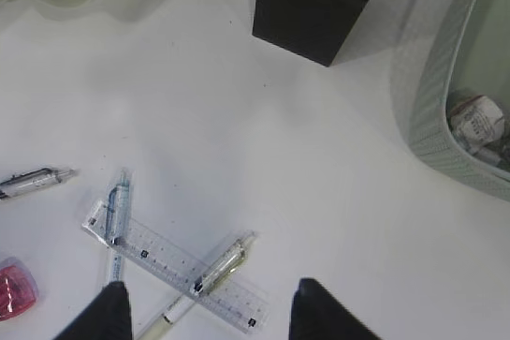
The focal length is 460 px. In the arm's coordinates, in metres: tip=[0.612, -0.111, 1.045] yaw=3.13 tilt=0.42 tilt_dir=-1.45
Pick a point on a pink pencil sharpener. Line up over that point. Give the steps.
Pink pencil sharpener: at (6, 294)
Where the gripper would land: (219, 225)
Offset right in the picture ≈ -0.166 m
Offset up in the picture ≈ -0.053 m
Picture right, in the arm's axes = (cos(yaw), sin(yaw)) = (cos(3.13), sin(3.13)) = (-1.000, 0.012)
Picture up, in the arm's axes = (-sin(yaw), cos(yaw)) = (-0.012, -1.000)
Move = offset right * picture right + offset up * picture up = -0.166 * (-1.000, 0.012) + (-0.053) * (-0.012, -1.000) = (0.167, 0.051) m
Target = tip + move = (0.612, -0.111) + (0.167, 0.051) = (0.779, -0.060) m
Length of the move = sqrt(0.167^2 + 0.051^2) = 0.175 m
Lined up to begin with (within 0.02 m)? 0.175 >= 0.02, so no
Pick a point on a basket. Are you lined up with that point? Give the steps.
Basket: at (430, 94)
Where the gripper would land: (219, 225)
Offset right in the picture ≈ 0.145 m
Offset up in the picture ≈ 0.094 m
Picture right, in the arm's axes = (cos(yaw), sin(yaw)) = (cos(3.13), sin(3.13)) = (-1.000, 0.012)
Picture up, in the arm's axes = (-sin(yaw), cos(yaw)) = (-0.012, -1.000)
Move = offset right * picture right + offset up * picture up = 0.145 * (-1.000, 0.012) + 0.094 * (-0.012, -1.000) = (-0.146, -0.092) m
Target = tip + move = (0.612, -0.111) + (-0.146, -0.092) = (0.466, -0.203) m
Length of the move = sqrt((-0.146)^2 + (-0.092)^2) = 0.173 m
Lined up (within 0.02 m)? 0.173 >= 0.02, so no
